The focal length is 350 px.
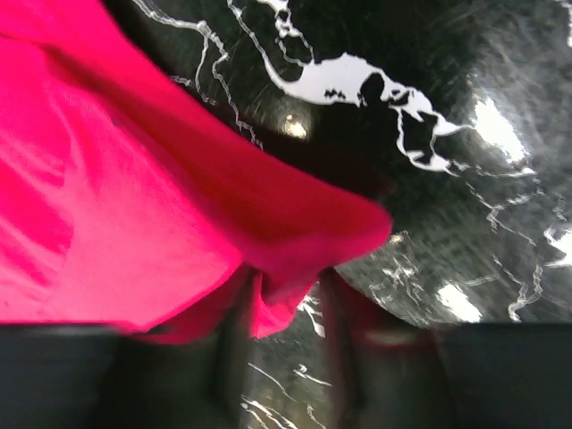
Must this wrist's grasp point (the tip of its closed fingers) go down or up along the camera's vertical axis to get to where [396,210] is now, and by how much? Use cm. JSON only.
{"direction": "up", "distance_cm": 2.2}

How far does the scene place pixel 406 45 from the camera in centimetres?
9.7

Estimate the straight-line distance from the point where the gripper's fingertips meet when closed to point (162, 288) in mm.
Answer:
77

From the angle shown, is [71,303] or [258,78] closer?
[258,78]

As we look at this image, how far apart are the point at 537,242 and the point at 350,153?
0.072 meters

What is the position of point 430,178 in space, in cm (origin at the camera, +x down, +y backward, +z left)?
(-1.4, -11.8, -4.7)

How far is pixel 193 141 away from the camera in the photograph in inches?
5.09

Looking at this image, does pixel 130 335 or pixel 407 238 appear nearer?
pixel 130 335

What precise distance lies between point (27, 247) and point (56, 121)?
100mm

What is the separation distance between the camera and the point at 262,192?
13.0 centimetres

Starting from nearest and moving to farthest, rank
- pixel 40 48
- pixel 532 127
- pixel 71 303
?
pixel 532 127, pixel 40 48, pixel 71 303

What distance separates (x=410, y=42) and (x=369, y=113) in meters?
0.023

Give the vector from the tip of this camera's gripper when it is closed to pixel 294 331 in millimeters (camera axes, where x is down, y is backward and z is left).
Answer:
(41, -39, -4)

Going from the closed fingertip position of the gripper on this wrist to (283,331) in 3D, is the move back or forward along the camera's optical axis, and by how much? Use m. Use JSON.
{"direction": "forward", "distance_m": 0.041}

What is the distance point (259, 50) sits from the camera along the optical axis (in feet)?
0.361

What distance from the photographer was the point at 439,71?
9.9 cm

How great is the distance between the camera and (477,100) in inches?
3.95

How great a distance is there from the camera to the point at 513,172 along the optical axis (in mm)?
109

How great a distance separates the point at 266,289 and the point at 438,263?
6.8cm

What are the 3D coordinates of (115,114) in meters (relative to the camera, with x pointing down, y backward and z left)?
(-0.038, -0.129, 0.065)

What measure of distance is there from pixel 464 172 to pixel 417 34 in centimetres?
4.5

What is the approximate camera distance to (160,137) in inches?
5.16

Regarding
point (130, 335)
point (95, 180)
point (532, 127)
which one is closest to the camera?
point (130, 335)

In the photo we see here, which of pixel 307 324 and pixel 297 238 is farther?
pixel 307 324

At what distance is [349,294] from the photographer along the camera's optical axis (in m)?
0.100

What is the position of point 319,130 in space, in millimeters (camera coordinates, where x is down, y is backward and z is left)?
(-30, -119, -10)

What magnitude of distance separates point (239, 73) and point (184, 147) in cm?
3.4
